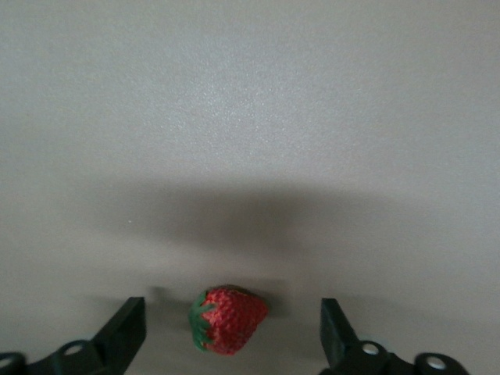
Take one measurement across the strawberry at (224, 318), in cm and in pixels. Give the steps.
True size ≈ 3.2 cm
Edges: (197, 299), (249, 337)
Apparent size = √((249 − 197)² + (337 − 299)²) = 64 px
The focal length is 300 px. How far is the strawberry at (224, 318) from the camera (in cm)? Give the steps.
Distance = focal length × true size / apparent size = 300 × 3.2 / 64 = 15.0 cm
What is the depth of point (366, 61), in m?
0.148
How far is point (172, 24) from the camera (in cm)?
14.7
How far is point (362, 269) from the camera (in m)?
0.159
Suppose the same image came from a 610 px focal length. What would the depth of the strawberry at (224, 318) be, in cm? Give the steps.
Distance = focal length × true size / apparent size = 610 × 3.2 / 64 = 30.5 cm
